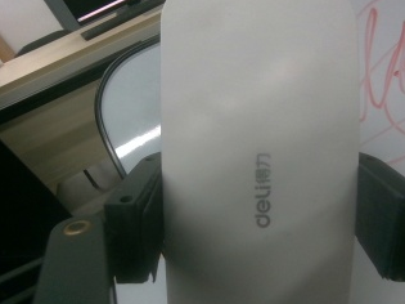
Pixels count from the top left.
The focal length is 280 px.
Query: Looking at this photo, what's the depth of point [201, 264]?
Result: 8.9 centimeters
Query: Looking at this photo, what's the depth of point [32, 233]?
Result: 117.3 centimeters
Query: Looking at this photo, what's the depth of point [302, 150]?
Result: 8.3 centimeters
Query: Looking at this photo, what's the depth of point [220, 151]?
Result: 8.5 centimeters
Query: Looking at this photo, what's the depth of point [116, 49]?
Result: 121.8 centimeters
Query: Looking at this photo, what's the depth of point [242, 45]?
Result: 8.5 centimeters
